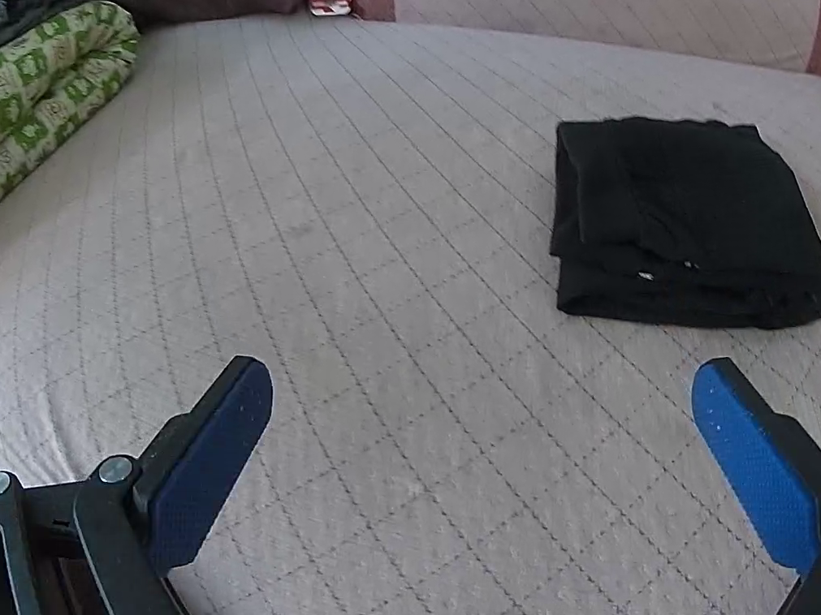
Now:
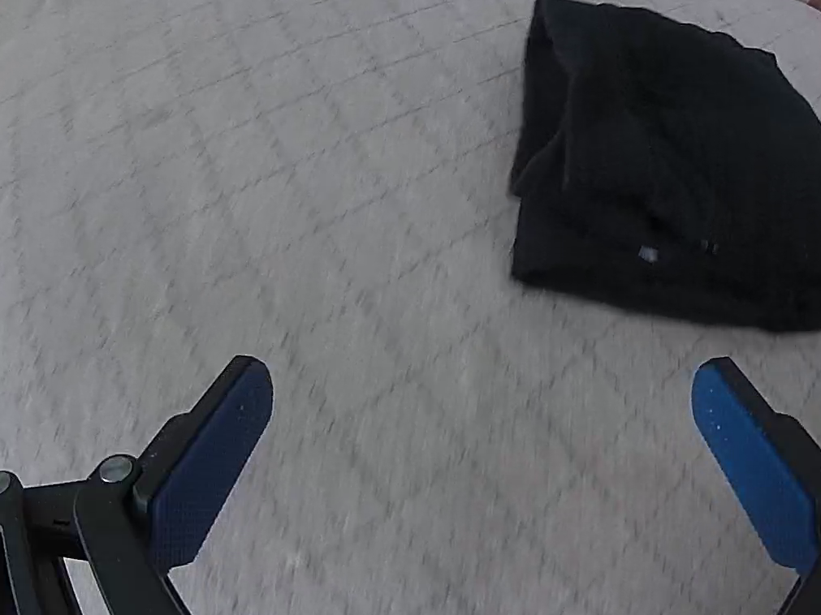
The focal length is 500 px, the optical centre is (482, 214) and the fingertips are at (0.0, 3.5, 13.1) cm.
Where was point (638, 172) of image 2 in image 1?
[630, 223]
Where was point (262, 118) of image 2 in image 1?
[379, 228]
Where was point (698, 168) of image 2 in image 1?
[676, 216]
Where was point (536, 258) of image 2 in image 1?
[571, 291]
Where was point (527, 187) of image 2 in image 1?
[559, 248]
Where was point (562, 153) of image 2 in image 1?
[577, 221]
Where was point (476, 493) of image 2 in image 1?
[542, 439]
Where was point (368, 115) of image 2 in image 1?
[452, 220]
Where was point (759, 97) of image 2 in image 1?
[731, 161]
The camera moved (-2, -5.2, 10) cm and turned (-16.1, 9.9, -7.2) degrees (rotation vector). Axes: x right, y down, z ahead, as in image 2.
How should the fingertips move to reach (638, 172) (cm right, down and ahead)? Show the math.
In image 1: (630, 223)
Lens distortion: small
Without the rotation = (630, 223) rotated by (16.1, -9.9, 7.2) degrees = (549, 95)
Disparity in x = 549 − 638 = -89 px
Pixels from centre = 549 − 482 = 67 px
Depth = (focal length × move right − pixels from centre × move ahead) ÷ disparity = (500 × (-2) − 67 × 10) ÷ (-89) = (-1000 − 670) ÷ (-89) = -1670 ÷ (-89) = 18.8 cm
Right of the camera ≈ 6.1 cm
Down from the camera ≈ -1.6 cm
Offset = (right, down, depth) − fingertips = (6.1, -1.6, 18.8) − (0.0, 3.5, 13.1) = (6.1, -5.1, 5.7) cm
Between the fingers? no
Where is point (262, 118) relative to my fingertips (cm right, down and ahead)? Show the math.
In image 1: (379, 228)
Lens distortion: too large to triangulate
Depth by eye ≈ 22.0 cm
Right of the camera ≈ -10.5 cm
Down from the camera ≈ -4.6 cm
Offset = (right, down, depth) − fingertips = (-10.5, -4.6, 22.0) − (0.0, 3.5, 13.1) = (-10.5, -8.1, 8.9) cm
Between the fingers? no
